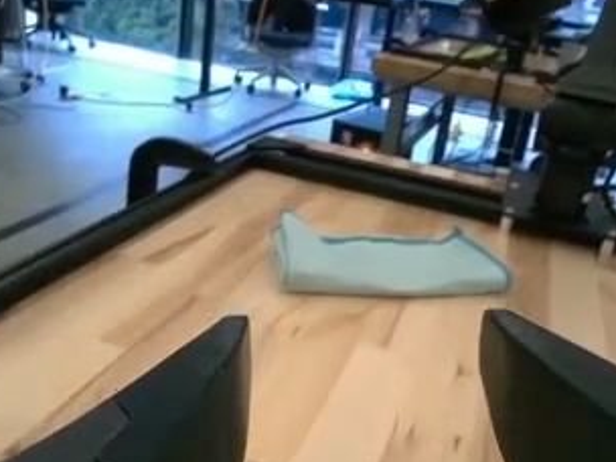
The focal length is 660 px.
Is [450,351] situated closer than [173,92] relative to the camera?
Yes

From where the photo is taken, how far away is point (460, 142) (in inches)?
127.30

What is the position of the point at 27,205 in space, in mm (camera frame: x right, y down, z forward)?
(-1103, -100, 2561)

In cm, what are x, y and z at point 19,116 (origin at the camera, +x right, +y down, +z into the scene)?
(-159.9, -63.4, 360.1)

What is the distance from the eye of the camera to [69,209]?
2580 mm

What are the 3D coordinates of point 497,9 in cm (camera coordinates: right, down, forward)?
(14.1, -16.5, 48.7)

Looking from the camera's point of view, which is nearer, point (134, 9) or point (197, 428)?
point (197, 428)

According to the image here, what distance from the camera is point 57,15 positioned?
481.5 centimetres

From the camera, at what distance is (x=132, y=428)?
6.6 centimetres

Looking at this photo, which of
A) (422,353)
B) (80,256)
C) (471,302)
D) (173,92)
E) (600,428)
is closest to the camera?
(600,428)

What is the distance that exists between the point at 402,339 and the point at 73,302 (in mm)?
240

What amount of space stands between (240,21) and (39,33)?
1.571 metres

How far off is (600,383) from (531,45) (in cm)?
213.9

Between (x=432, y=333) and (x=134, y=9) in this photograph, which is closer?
(x=432, y=333)

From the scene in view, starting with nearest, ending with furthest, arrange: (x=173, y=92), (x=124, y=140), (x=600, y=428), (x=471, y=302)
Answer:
(x=600, y=428)
(x=471, y=302)
(x=124, y=140)
(x=173, y=92)

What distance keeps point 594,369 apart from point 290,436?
1.016 feet

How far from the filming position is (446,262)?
0.593 meters

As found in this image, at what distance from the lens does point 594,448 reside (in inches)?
2.84

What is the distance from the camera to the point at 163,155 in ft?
2.332

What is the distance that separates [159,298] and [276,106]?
159.57 inches

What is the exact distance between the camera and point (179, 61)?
4.773 m

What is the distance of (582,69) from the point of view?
2.241 ft

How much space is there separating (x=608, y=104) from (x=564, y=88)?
4.7 centimetres
